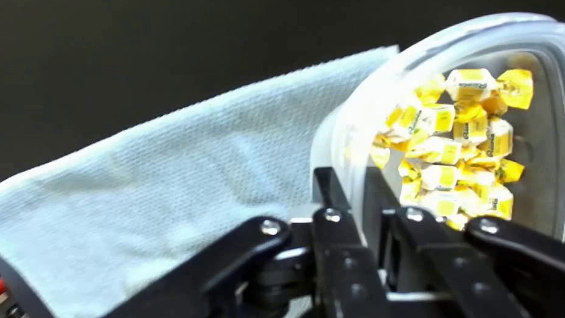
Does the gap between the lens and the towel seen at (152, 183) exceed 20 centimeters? Yes.
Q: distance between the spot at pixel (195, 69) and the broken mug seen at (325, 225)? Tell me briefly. I can't see the broken mug here.
